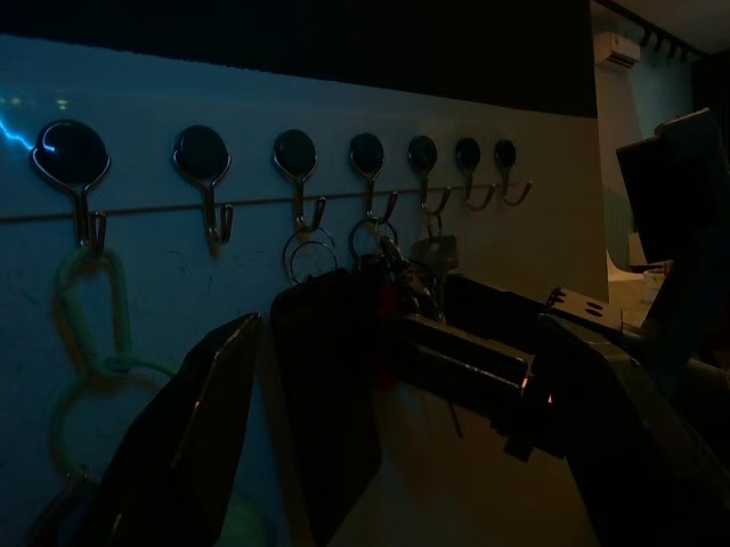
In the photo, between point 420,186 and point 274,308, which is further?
point 420,186

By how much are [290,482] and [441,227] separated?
151 millimetres

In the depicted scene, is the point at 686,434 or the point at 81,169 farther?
the point at 81,169

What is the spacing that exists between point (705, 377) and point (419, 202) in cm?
14.7

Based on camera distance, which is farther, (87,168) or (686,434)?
(87,168)

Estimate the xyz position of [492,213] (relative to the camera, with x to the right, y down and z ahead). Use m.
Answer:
(0.082, -0.040, 0.293)

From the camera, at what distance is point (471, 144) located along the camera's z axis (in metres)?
0.277

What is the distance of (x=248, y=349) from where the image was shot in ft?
0.326

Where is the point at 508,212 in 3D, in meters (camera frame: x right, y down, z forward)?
(0.096, -0.042, 0.306)

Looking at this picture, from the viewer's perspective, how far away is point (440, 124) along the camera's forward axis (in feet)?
0.864

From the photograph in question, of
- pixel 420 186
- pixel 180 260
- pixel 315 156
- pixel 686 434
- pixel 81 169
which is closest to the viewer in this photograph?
pixel 686 434

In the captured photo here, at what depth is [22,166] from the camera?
0.125 metres

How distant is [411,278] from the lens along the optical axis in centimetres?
17.1

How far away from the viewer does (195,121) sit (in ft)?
0.529

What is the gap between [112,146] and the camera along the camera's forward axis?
0.141 metres

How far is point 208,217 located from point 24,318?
6.3 centimetres

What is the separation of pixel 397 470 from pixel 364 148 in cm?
15.8

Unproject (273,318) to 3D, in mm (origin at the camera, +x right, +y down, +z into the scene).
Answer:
(-33, 15, 165)

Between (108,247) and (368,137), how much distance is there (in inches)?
4.95

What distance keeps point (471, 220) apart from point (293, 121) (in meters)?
0.131

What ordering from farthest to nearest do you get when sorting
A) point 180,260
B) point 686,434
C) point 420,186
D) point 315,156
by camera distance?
point 420,186 > point 315,156 > point 180,260 > point 686,434

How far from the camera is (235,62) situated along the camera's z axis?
17.6cm

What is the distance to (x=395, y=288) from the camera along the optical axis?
0.175 meters
